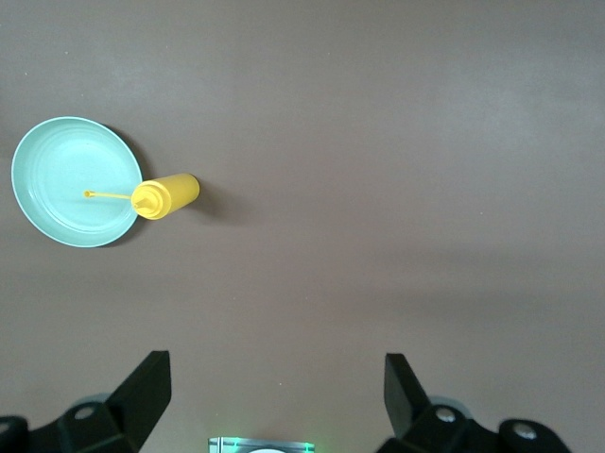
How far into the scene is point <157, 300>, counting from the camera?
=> 61.6 cm
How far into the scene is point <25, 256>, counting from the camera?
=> 60.0 cm
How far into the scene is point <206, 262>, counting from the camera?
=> 60.0 cm
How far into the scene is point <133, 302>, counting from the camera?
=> 61.7 cm
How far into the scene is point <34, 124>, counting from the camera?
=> 55.6 cm
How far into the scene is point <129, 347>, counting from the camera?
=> 63.5 cm
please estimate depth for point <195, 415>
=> 66.4 cm
